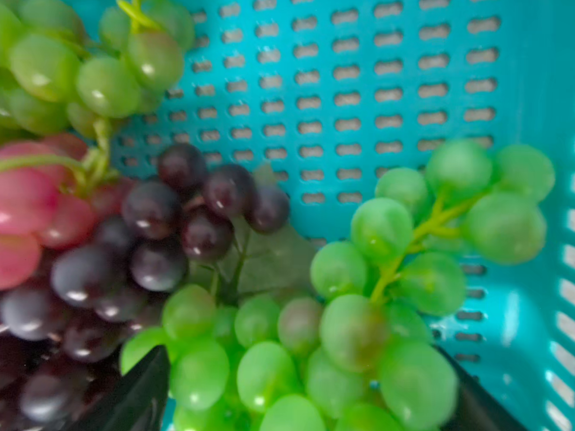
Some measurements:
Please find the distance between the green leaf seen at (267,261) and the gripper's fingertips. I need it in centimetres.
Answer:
4.1cm.
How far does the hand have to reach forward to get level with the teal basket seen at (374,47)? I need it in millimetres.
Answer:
60mm.
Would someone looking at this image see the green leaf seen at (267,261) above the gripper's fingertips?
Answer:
Yes.
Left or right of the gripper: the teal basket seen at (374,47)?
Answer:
Right.
